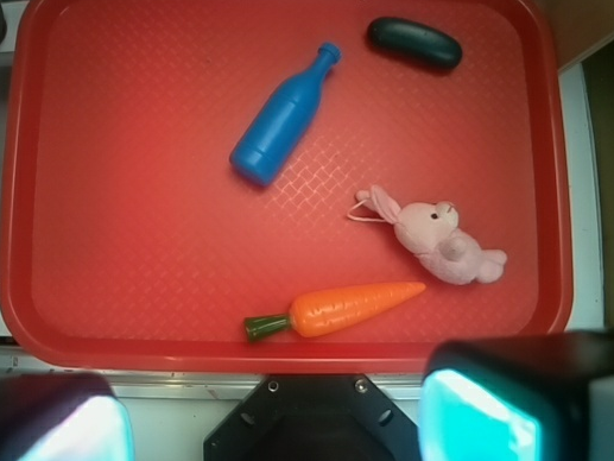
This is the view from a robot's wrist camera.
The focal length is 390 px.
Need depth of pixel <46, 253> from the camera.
25.4 centimetres.
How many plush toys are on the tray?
Just one
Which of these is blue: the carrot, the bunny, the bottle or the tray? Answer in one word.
Bottle
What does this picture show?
A red tray holds a blue bottle, a dark green cucumber-like object, a pink plush bunny and a toy carrot, with parts of a gripper at the bottom edge.
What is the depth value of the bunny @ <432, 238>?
24.5 centimetres.
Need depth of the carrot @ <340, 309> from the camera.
25.4 centimetres.
